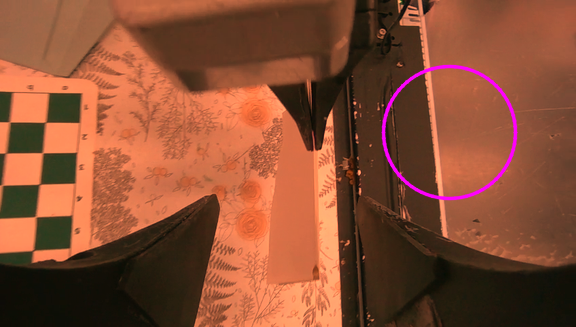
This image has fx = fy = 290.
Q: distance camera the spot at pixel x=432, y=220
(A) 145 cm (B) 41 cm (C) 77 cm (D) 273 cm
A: B
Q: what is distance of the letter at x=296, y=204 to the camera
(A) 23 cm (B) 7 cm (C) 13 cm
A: A
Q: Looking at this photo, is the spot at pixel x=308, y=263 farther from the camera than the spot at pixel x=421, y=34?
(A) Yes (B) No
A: B
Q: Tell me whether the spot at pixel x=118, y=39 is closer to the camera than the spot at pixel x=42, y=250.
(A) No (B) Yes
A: A
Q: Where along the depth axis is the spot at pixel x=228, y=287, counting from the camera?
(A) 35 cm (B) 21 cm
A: A
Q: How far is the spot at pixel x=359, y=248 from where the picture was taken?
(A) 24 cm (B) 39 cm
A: B
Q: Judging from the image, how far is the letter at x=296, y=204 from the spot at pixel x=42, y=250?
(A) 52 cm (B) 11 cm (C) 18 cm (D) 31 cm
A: D
